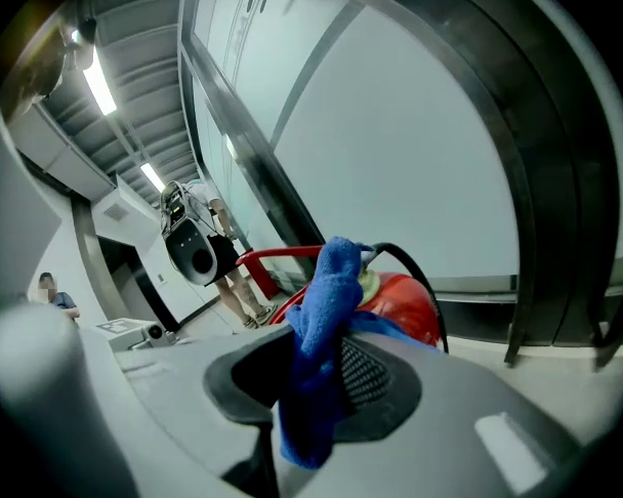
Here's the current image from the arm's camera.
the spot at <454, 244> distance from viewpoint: 25.9 centimetres.
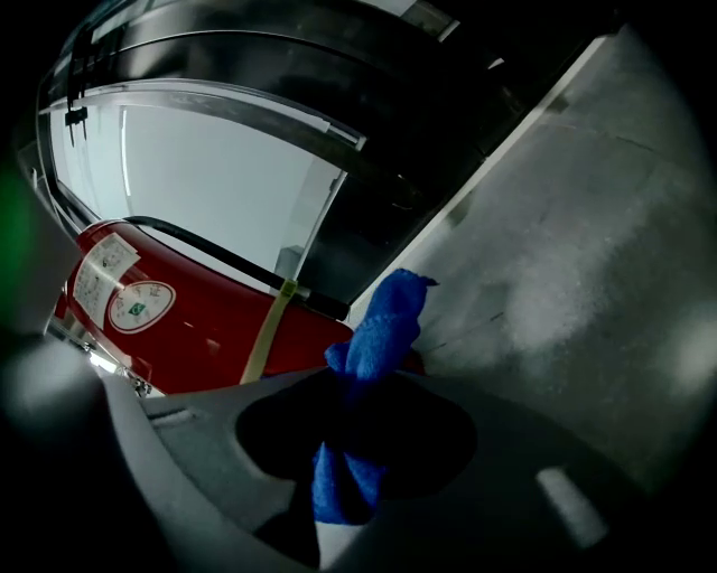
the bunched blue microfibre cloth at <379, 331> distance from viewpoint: 8.7 centimetres.
